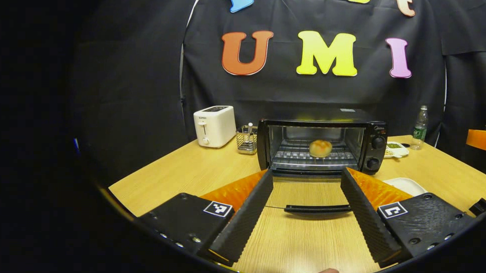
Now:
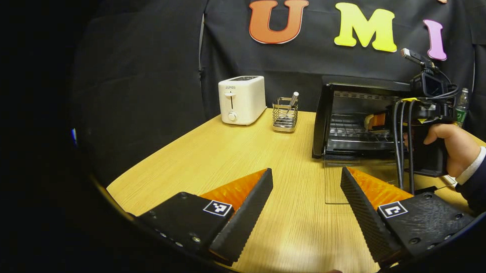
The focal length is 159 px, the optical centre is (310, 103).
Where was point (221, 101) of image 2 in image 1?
[196, 128]
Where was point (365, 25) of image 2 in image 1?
[325, 52]
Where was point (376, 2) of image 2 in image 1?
[338, 26]
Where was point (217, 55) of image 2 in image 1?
[195, 85]
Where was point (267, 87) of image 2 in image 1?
[238, 114]
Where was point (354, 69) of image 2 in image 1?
[316, 95]
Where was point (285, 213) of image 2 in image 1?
hidden
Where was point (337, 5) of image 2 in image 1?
[299, 34]
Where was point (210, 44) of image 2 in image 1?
[189, 74]
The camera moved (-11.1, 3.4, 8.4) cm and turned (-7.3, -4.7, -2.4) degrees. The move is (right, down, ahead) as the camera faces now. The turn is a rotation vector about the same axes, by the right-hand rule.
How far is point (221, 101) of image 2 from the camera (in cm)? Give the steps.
Same point in image 1: (196, 128)
Lens distortion: too large to triangulate
Depth ≈ 44.3 cm
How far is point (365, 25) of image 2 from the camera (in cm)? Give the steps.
Same point in image 1: (325, 52)
Lens distortion: too large to triangulate
Depth ≈ 67.8 cm
